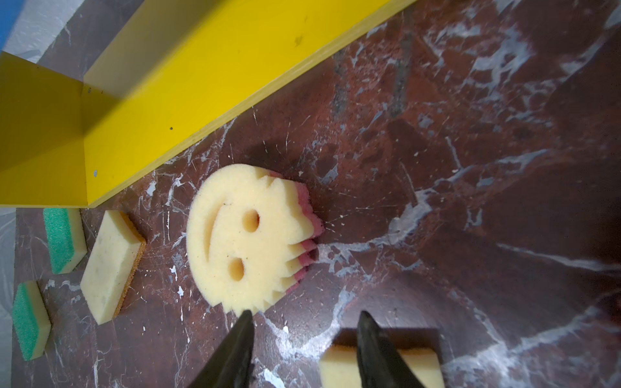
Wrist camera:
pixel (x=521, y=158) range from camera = 4.7 inches
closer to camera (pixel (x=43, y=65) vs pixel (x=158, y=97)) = pixel (x=158, y=97)
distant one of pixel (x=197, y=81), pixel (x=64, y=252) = pixel (x=64, y=252)
